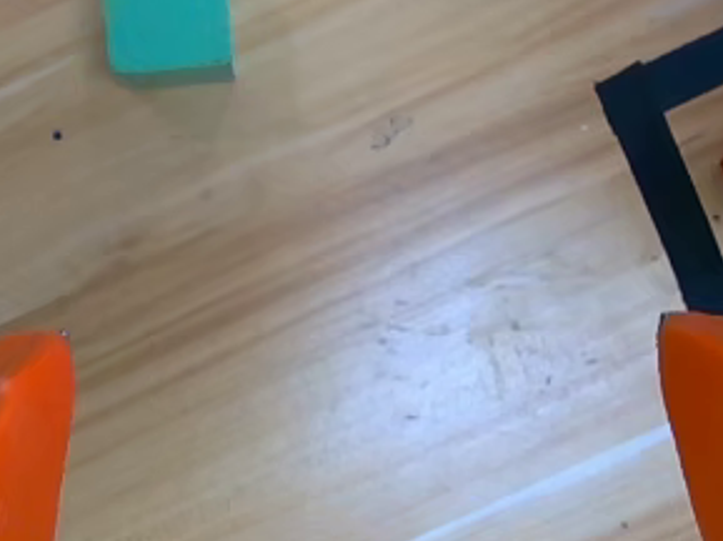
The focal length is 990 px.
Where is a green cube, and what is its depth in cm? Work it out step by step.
Position in the image: (166, 6)
Edges: (100, 17), (227, 9)
Size in the image = √((227 − 100)² + (17 − 9)²) = 127 px
True size ≈ 4.1 cm
Depth = focal length × true size ÷ size in the image = 990 × 4.1 ÷ 127 = 32.0 cm
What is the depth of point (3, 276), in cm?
36.4
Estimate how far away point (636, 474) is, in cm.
38.0
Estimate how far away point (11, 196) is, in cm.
36.2
